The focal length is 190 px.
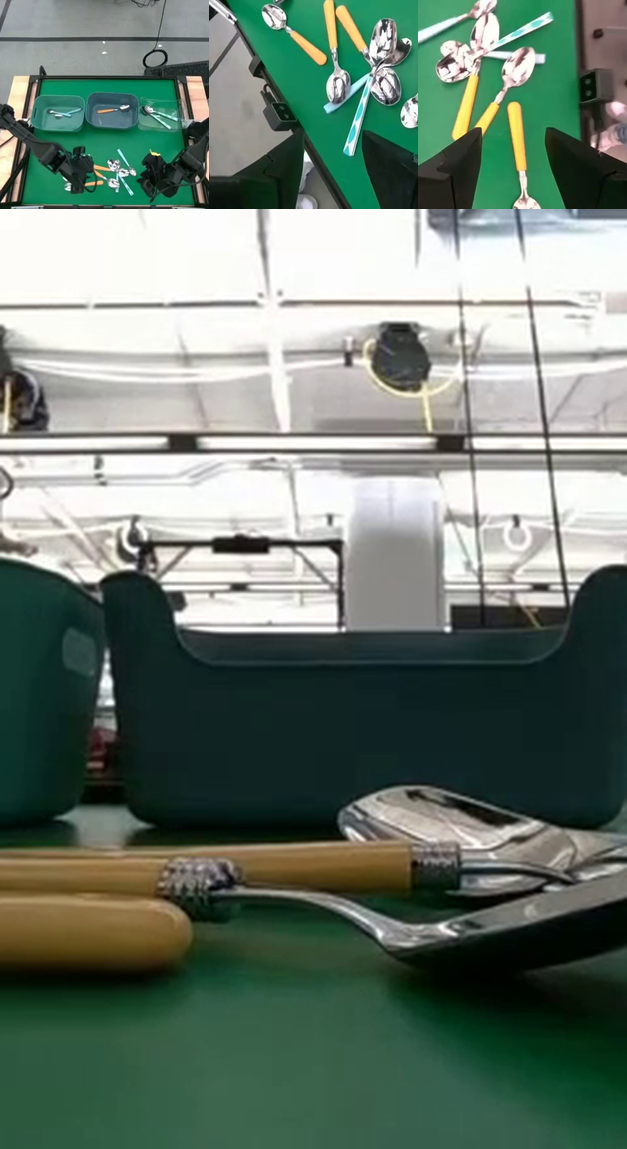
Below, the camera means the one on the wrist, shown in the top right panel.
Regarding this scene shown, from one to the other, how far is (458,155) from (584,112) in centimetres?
26.2

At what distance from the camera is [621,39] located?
136.8 centimetres

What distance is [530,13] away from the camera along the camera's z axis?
31.7cm

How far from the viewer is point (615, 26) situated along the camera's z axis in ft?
4.455

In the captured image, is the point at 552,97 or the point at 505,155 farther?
the point at 552,97

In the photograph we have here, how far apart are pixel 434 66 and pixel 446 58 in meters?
0.027

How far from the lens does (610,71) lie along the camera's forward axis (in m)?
0.274

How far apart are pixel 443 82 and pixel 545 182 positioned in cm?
20.6

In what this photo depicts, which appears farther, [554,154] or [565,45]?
[565,45]

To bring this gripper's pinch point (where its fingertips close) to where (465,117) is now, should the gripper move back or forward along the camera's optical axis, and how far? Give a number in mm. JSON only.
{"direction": "forward", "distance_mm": 146}

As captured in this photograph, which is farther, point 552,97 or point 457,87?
point 552,97

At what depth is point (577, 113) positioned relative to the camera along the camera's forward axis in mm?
300

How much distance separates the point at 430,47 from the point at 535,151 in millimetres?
221

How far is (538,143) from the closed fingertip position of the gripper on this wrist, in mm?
175

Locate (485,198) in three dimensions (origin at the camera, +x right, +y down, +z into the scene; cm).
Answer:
(-5.0, 12.8, 24.9)

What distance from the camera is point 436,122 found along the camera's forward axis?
252 mm

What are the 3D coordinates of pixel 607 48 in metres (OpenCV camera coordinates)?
(0.562, -0.373, 1.336)

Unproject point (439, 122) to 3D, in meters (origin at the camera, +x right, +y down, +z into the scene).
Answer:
(-0.118, 0.026, 0.253)

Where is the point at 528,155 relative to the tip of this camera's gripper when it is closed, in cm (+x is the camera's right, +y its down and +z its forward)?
(1.3, 5.3, 16.2)

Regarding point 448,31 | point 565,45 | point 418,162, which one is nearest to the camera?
point 418,162

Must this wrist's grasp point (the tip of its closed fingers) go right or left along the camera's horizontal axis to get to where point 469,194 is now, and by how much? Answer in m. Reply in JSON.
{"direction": "left", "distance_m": 0.017}

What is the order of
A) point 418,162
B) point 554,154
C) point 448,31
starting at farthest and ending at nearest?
point 448,31 > point 418,162 > point 554,154

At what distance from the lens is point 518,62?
0.277 m

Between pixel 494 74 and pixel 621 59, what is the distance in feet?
4.234

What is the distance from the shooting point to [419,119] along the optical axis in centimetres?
24.8

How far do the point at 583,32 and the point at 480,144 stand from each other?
30.5 cm

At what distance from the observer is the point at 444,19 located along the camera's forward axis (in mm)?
283
